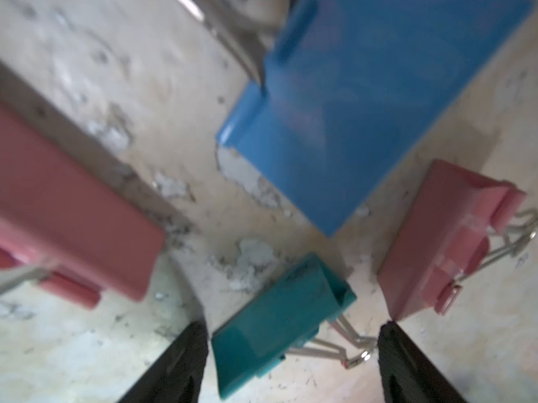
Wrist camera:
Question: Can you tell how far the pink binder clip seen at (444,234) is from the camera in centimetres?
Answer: 7.9 cm

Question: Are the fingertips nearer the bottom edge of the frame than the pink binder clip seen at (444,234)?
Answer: Yes

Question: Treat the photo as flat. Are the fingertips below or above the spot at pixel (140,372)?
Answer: Above

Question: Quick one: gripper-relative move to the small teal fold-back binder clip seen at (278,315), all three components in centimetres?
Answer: Left: 0.6 cm, then up: 1.5 cm, then back: 0.4 cm

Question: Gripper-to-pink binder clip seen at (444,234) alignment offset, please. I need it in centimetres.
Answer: Right: 4.4 cm, then up: 4.0 cm

